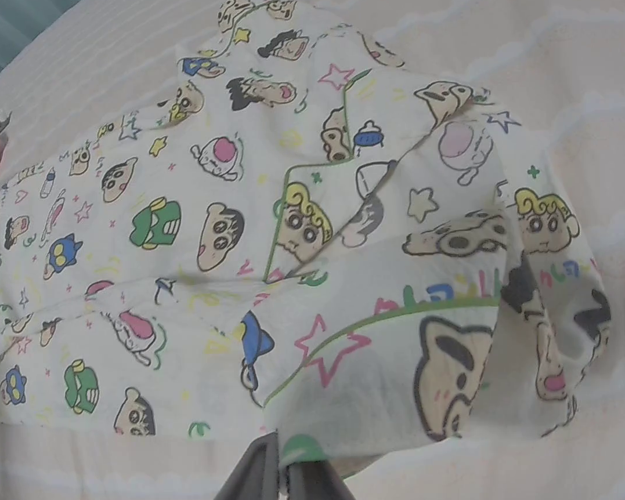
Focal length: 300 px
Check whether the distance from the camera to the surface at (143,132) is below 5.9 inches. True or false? False
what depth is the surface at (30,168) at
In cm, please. 29 centimeters
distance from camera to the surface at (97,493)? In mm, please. 155 millimeters
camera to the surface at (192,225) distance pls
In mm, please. 219 millimeters
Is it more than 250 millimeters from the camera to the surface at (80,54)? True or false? True
